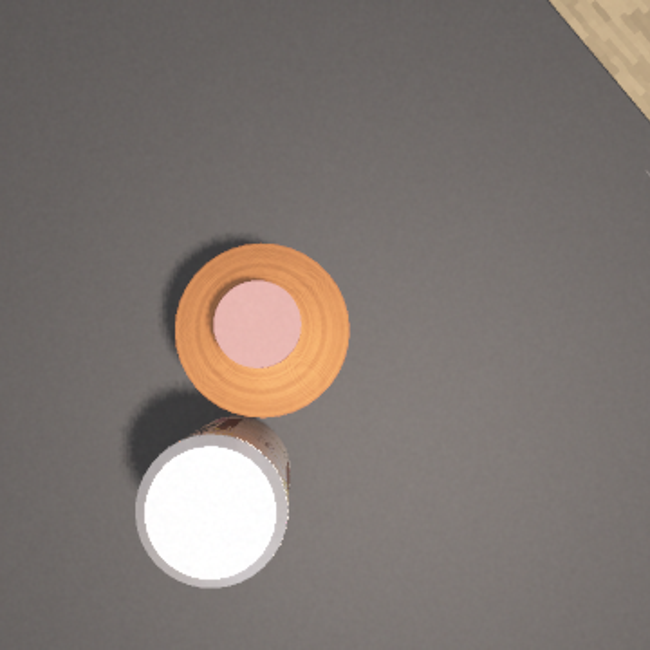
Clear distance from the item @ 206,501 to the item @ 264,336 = 0.6 centimetres
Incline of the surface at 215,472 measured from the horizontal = 0°
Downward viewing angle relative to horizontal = 86°
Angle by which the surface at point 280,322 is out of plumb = 90°
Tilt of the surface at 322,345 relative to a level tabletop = 53°
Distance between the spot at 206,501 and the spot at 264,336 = 6.0 centimetres
